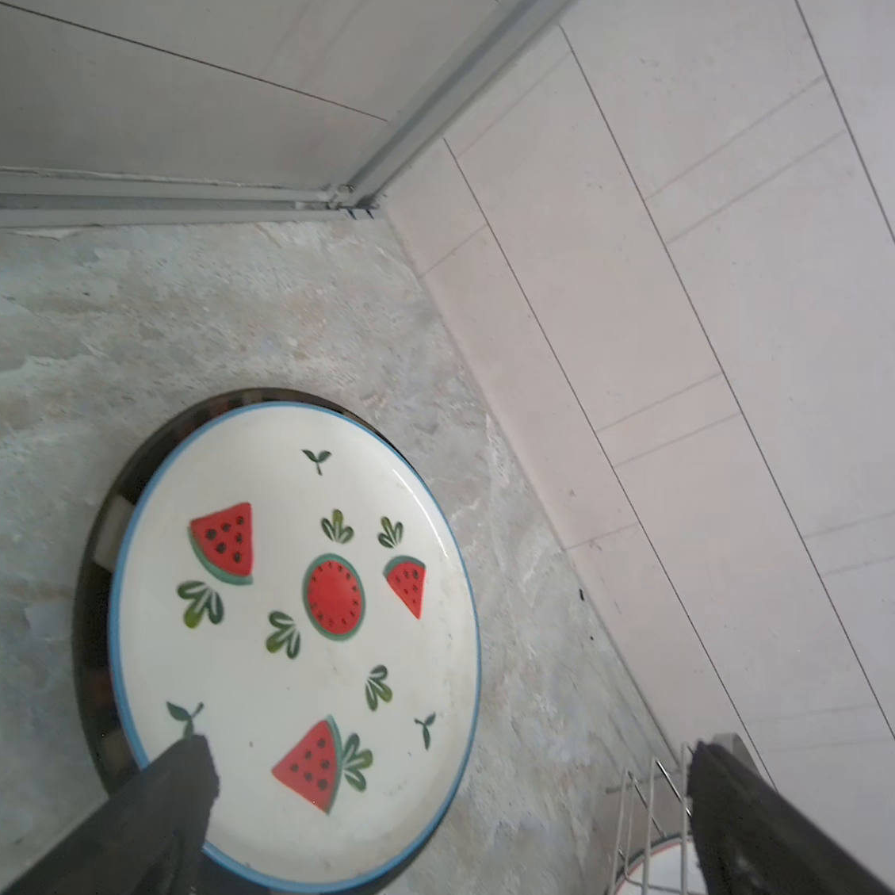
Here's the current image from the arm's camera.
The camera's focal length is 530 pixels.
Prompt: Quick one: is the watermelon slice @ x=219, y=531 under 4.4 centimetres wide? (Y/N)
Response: Y

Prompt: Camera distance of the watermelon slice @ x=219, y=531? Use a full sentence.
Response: The picture puts the watermelon slice @ x=219, y=531 at a depth of 24 centimetres.

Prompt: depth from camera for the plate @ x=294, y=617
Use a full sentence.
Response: The plate @ x=294, y=617 has a depth from the camera of 25 centimetres.

